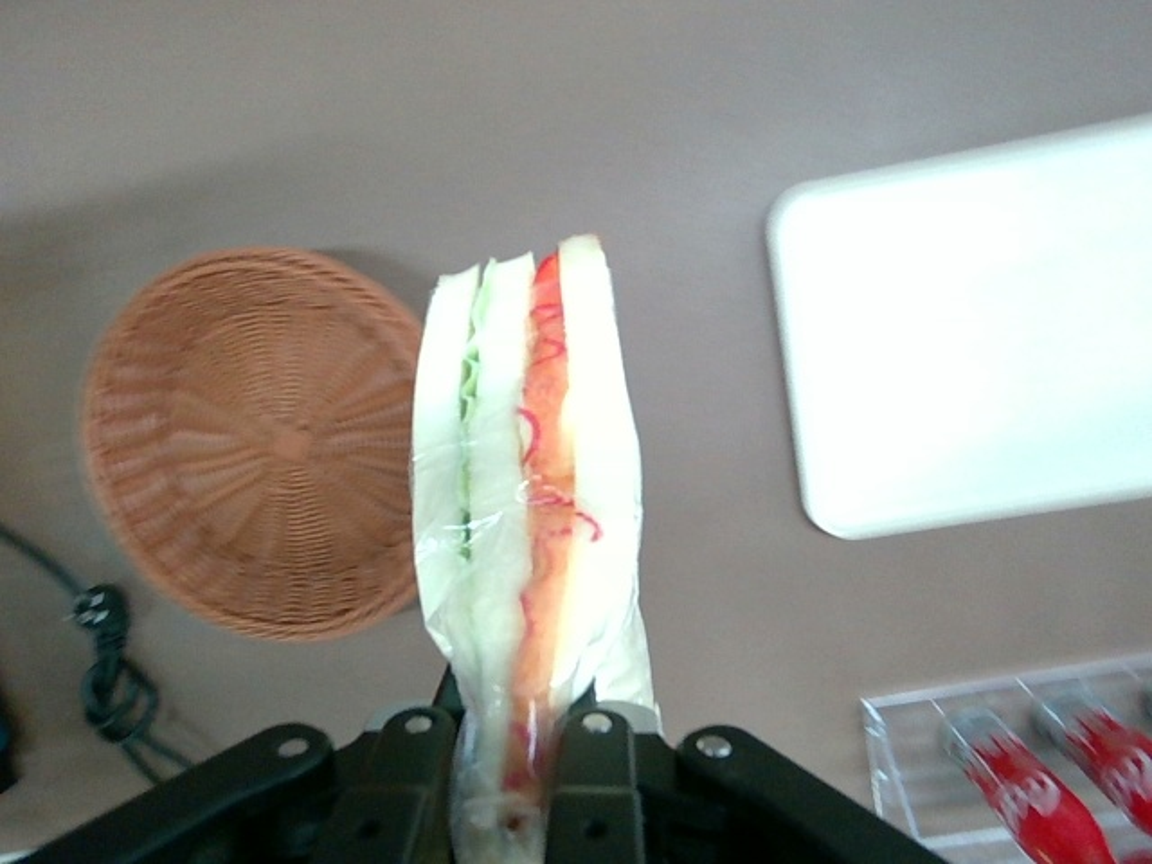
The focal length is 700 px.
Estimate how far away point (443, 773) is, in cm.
10.4
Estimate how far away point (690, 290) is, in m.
0.521
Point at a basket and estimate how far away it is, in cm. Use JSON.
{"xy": [249, 382], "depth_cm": 54.0}
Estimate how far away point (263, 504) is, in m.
0.558
